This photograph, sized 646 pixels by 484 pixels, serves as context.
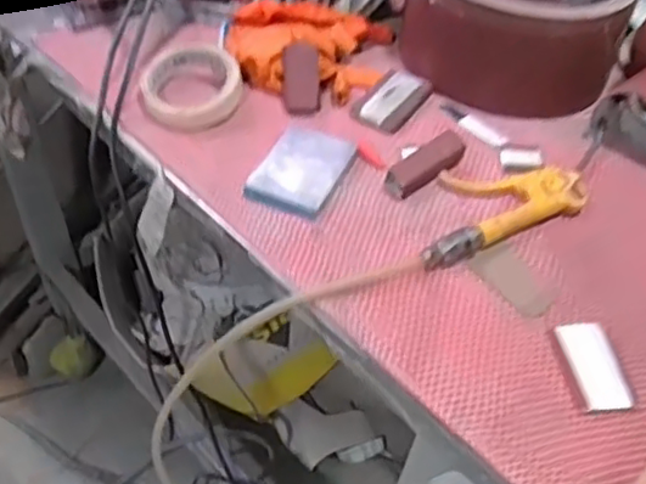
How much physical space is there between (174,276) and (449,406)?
728mm

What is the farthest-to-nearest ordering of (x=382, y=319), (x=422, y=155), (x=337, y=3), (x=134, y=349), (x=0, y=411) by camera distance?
(x=0, y=411) > (x=134, y=349) > (x=337, y=3) > (x=422, y=155) > (x=382, y=319)

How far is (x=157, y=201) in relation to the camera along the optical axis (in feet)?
2.216

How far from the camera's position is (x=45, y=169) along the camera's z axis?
1.202 metres

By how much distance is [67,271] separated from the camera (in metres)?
1.278

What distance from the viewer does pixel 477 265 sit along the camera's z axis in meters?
0.600

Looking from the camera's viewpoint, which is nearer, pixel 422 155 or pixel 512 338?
pixel 512 338

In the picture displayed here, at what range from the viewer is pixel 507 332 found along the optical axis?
1.839 ft

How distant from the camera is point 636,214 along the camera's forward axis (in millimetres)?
655

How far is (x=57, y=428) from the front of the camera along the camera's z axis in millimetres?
1298

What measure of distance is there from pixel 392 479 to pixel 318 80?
0.776 meters

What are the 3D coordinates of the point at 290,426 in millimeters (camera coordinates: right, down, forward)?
(-58, 326, 1325)

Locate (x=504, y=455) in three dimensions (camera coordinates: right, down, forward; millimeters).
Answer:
(119, 140, 490)

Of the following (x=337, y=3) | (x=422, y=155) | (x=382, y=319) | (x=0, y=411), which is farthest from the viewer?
(x=0, y=411)

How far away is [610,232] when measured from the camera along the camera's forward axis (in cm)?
63.8

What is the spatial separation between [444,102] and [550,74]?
0.111 meters

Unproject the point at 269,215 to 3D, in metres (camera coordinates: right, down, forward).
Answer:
(-0.045, -0.022, 0.632)

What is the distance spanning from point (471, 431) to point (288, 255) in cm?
20.2

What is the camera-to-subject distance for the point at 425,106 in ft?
2.416

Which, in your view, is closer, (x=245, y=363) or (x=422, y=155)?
(x=422, y=155)

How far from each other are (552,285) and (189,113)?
36.0 centimetres

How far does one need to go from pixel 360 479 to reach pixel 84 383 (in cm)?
51.4

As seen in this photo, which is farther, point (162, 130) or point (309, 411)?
point (309, 411)
